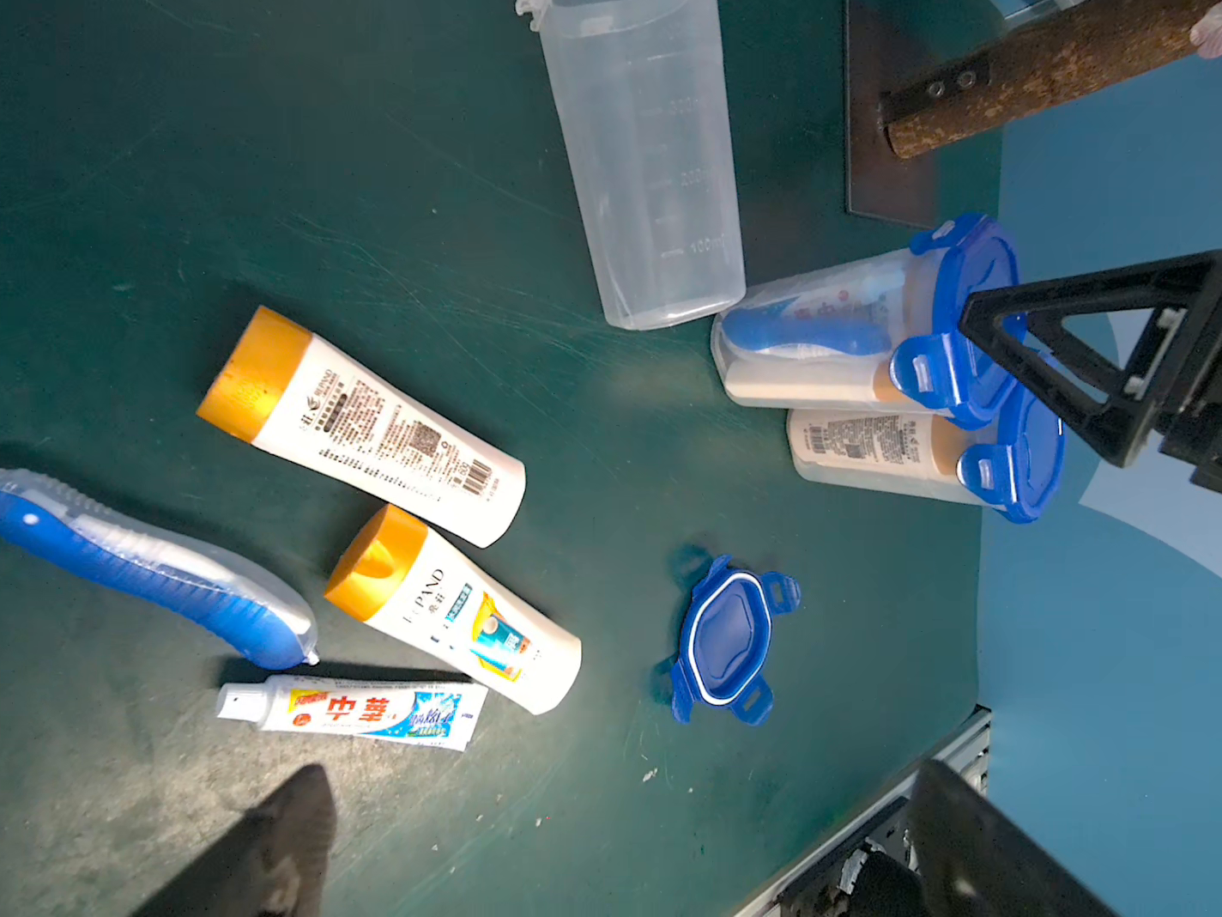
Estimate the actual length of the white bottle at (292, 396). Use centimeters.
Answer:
11.7
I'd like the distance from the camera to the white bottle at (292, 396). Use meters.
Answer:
0.197
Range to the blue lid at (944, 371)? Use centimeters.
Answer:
25.6
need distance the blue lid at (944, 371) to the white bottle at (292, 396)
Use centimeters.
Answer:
26.4
